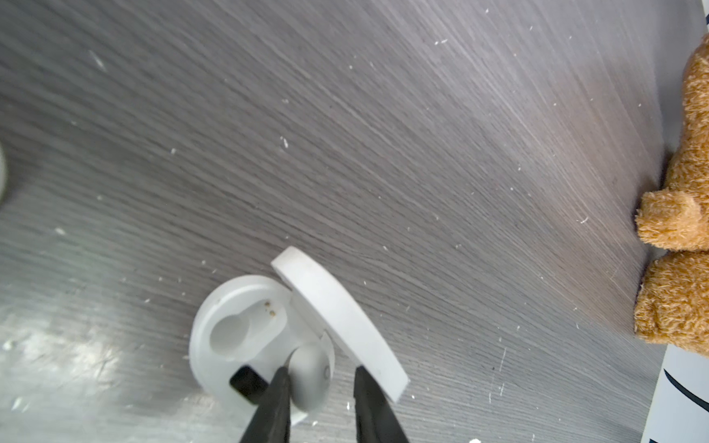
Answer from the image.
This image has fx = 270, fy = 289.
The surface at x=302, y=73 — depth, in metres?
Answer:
0.11m
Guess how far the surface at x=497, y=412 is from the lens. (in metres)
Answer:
0.21m
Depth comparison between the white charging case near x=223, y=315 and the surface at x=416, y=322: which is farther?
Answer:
the surface at x=416, y=322
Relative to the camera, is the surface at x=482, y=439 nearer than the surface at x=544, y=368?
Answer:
yes
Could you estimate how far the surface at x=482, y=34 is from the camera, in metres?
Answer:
0.17m
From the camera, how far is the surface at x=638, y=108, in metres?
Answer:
0.29m
